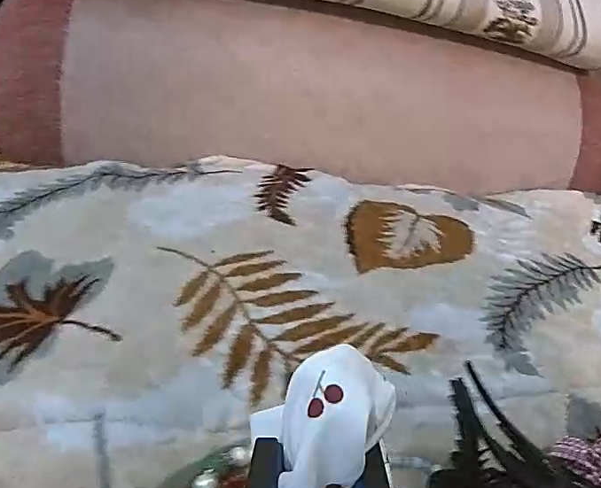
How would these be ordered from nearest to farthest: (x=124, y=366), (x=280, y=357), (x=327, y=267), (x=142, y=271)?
(x=124, y=366), (x=280, y=357), (x=142, y=271), (x=327, y=267)

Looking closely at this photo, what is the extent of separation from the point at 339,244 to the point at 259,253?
0.221ft

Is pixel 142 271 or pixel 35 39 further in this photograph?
pixel 35 39

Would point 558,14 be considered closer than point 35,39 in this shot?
No

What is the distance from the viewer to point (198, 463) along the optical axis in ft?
0.745

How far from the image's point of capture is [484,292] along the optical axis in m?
0.410

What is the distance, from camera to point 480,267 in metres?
0.443

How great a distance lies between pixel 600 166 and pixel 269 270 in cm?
55.2

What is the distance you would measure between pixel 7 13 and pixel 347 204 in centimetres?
42.8

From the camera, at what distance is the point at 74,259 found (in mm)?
345

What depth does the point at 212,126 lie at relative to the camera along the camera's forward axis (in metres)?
0.546

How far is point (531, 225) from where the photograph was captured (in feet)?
1.818

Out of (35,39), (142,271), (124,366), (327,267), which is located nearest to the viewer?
(124,366)

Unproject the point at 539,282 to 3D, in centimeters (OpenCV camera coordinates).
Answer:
(20.6, 2.9, 43.9)

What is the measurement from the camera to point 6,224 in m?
0.370

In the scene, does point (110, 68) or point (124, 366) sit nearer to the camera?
point (124, 366)

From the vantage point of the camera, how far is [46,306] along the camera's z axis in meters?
0.298

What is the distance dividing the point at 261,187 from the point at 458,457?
320 mm

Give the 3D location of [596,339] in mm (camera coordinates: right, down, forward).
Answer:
(231, 70, 377)

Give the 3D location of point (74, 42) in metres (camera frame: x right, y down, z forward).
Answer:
(-0.225, -0.208, 0.490)

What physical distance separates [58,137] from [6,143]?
63 millimetres

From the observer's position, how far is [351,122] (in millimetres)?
576

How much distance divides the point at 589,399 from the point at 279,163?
1.260 ft
